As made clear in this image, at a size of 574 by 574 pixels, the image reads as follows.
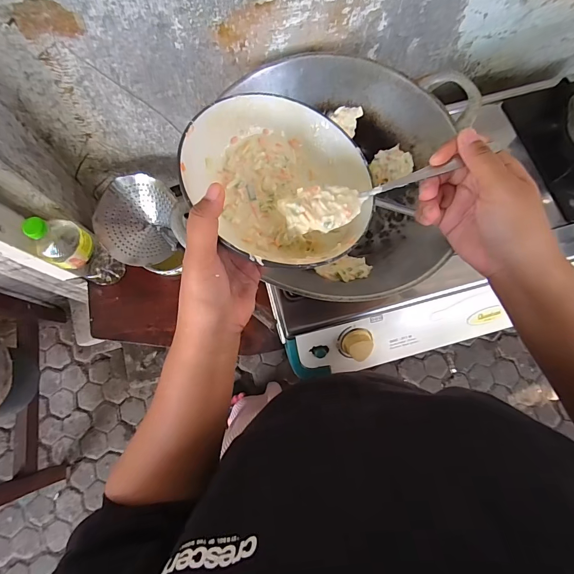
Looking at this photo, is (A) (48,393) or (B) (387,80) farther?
(A) (48,393)

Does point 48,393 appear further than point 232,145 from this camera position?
Yes

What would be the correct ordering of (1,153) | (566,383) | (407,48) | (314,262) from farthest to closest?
1. (407,48)
2. (1,153)
3. (566,383)
4. (314,262)

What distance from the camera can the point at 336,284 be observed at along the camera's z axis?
0.46 m

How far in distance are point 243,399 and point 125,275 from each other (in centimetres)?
79.0

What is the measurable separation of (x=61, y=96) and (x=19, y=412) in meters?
1.07

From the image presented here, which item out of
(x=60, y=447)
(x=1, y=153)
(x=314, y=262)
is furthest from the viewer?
(x=60, y=447)

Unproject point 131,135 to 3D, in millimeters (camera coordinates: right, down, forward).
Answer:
(-286, -279, 626)

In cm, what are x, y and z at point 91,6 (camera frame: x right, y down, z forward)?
(-23.7, -34.0, 40.2)

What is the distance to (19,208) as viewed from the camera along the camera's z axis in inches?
22.49

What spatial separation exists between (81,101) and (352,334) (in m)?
0.57

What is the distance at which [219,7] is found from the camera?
1.444ft

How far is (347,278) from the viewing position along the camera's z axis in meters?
0.47

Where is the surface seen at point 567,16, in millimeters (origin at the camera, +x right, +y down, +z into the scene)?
(495, -478, 617)

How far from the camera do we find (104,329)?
742 mm

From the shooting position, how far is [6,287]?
45.98 inches

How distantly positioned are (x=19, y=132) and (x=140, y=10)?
28.2 cm

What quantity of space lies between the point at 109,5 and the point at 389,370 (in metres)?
1.38

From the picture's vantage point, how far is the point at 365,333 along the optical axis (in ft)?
2.00

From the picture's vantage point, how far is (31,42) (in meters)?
0.42

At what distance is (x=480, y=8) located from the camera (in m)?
0.55

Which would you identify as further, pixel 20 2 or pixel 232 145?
pixel 20 2

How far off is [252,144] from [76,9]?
0.30m
